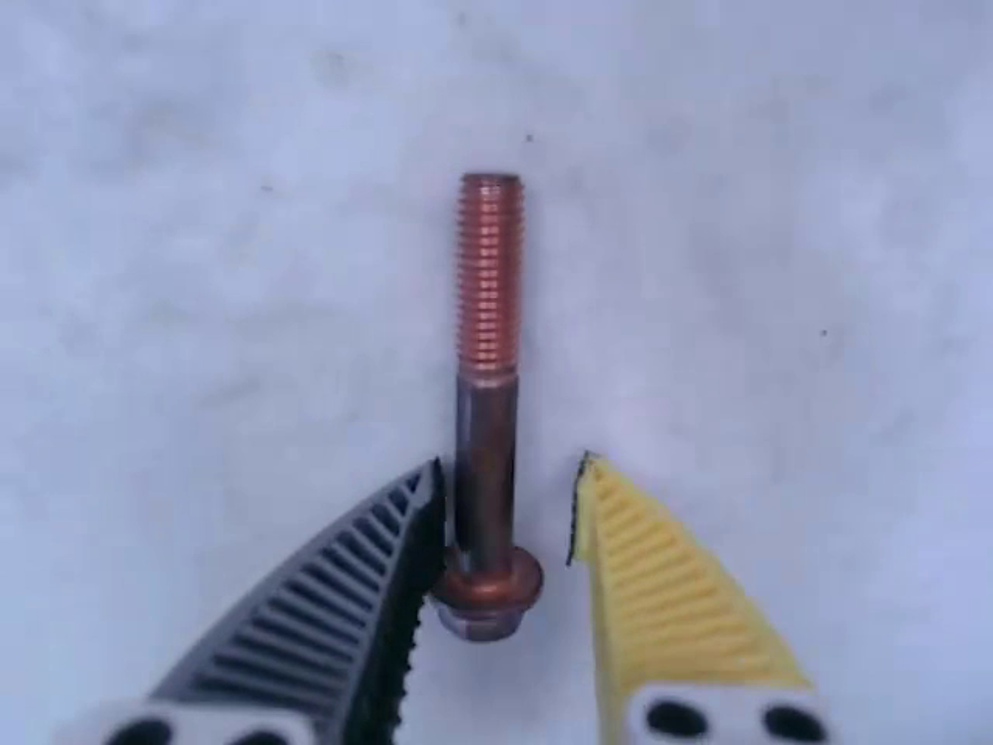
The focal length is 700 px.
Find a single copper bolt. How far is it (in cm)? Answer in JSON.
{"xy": [489, 357], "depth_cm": 11.0}
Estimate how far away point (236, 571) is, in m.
0.13
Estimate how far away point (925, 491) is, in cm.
14.0
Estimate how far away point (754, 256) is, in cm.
11.7
